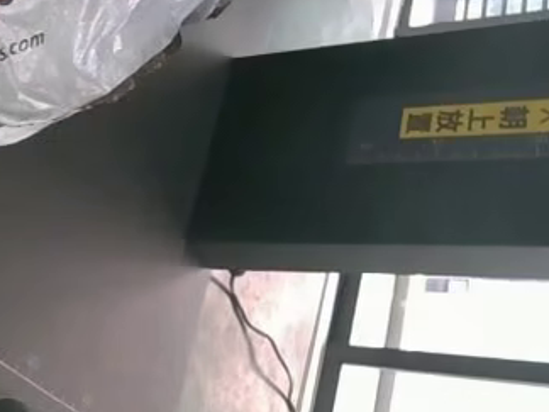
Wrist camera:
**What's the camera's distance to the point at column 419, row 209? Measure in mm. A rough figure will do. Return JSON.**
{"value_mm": 414}

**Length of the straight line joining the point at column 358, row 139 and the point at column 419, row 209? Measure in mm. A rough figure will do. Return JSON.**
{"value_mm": 58}

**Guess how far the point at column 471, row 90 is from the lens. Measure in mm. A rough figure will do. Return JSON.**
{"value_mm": 442}

